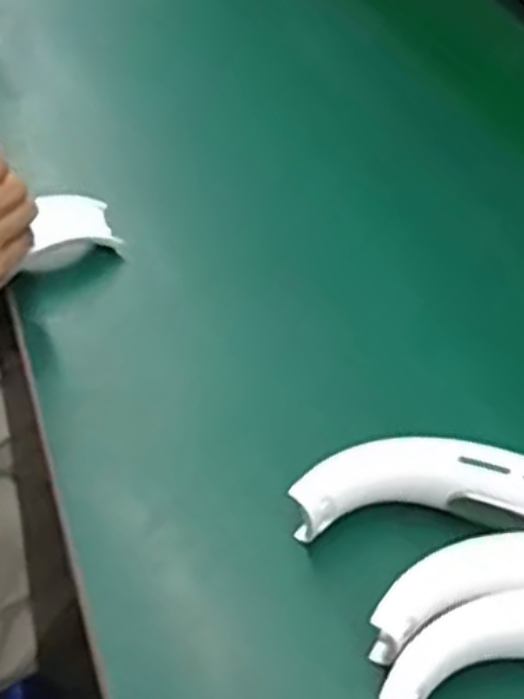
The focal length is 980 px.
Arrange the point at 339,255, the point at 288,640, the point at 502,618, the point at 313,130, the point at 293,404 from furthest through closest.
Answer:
1. the point at 313,130
2. the point at 339,255
3. the point at 293,404
4. the point at 288,640
5. the point at 502,618

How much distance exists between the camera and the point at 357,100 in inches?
38.06

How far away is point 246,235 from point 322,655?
0.386m

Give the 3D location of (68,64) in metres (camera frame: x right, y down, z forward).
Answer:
(-0.184, -0.268, 0.944)

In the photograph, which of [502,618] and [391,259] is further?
[391,259]

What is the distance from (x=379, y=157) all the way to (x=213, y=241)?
229 millimetres

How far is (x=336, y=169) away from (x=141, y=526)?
45.2cm

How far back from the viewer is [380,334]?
2.320 feet

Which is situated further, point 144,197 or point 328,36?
point 328,36

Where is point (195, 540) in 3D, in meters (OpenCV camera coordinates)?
(-0.035, 0.101, 0.509)

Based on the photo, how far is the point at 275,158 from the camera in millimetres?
863

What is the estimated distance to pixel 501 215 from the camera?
881 mm

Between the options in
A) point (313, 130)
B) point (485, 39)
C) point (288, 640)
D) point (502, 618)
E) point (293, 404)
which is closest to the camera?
point (502, 618)

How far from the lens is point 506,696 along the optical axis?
1.437 ft

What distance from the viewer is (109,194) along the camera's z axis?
76.8 centimetres

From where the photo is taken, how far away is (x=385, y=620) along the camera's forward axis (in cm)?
42.9

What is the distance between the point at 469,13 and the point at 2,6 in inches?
19.06

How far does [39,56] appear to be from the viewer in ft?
3.120

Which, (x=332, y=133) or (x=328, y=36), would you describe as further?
(x=328, y=36)

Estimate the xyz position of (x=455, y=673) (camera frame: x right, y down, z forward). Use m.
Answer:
(0.085, 0.142, 0.423)

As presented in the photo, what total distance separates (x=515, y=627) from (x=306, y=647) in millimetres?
99

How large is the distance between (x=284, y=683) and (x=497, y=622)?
0.102 meters

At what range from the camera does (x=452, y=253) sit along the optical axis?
82.5cm
